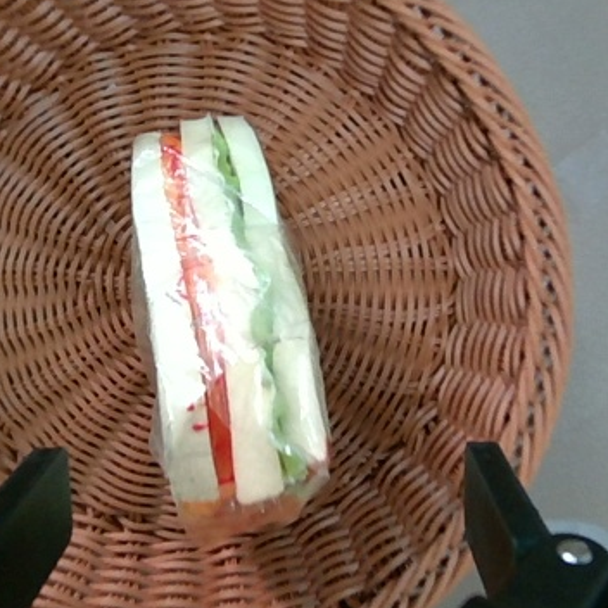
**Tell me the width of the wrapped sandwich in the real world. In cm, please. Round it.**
5 cm

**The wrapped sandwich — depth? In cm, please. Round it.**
20 cm

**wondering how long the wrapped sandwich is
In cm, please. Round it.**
13 cm

